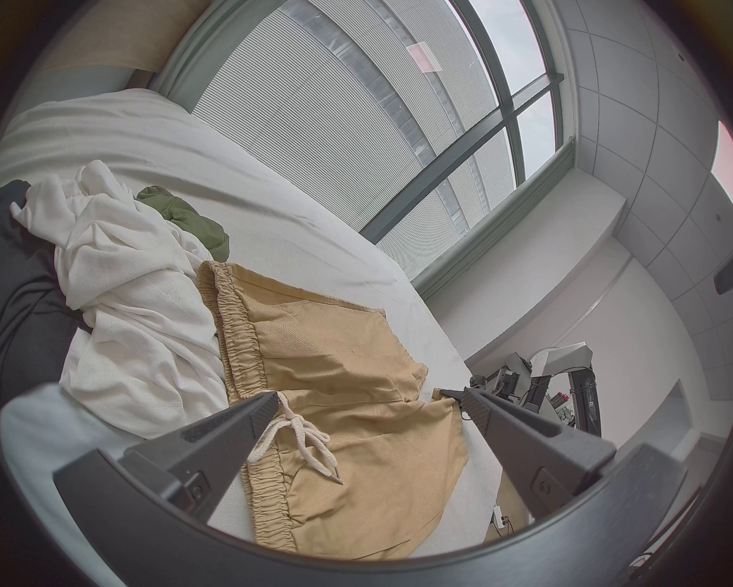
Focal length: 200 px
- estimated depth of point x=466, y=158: 117 cm
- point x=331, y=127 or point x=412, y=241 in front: point x=331, y=127
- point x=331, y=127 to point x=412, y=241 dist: 106 cm
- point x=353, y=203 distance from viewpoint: 127 cm
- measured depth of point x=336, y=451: 19 cm
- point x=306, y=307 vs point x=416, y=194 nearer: point x=306, y=307
